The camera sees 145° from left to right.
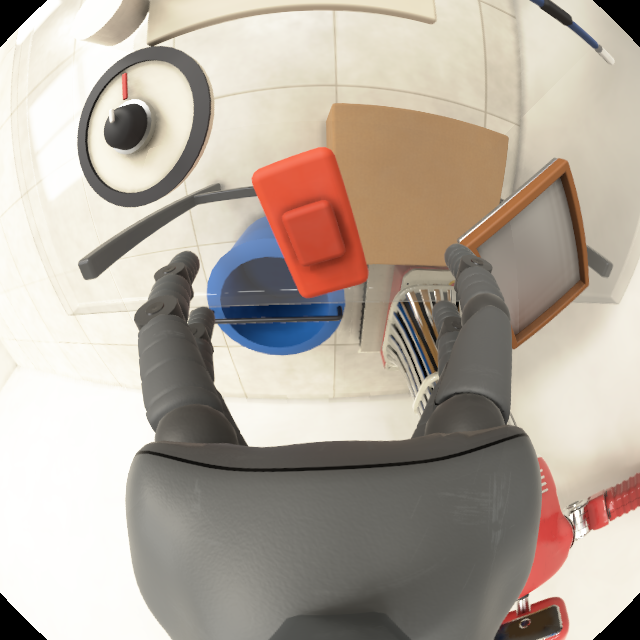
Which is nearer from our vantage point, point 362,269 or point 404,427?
point 362,269

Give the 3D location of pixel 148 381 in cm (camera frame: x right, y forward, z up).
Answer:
(-4.1, 5.0, -1.5)

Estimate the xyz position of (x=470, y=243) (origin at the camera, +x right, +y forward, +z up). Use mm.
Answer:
(150, 214, 76)

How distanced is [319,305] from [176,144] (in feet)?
2.627

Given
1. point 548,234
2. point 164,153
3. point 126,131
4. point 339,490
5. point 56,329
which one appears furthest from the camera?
point 56,329

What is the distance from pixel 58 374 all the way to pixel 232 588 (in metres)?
3.332

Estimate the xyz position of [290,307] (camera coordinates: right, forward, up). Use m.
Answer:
(-0.125, 1.068, 0.053)

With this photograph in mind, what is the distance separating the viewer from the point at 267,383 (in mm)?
1553

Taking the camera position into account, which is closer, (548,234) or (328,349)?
(548,234)

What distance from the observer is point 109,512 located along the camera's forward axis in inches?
33.39

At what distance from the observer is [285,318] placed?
2.329 feet

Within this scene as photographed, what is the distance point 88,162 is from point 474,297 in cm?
34.7

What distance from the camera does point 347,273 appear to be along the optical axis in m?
0.223

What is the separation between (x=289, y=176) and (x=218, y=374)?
1541mm

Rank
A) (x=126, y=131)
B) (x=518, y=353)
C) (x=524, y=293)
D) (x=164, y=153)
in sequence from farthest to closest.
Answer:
1. (x=518, y=353)
2. (x=524, y=293)
3. (x=164, y=153)
4. (x=126, y=131)

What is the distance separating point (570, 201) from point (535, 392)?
931 mm

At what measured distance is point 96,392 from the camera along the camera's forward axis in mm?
1575

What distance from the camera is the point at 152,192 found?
7.29 inches

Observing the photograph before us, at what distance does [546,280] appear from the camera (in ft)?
0.828

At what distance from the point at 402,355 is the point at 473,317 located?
85.5 cm

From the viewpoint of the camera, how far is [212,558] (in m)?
0.019

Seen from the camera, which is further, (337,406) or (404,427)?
(337,406)

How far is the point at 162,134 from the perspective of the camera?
0.507 feet
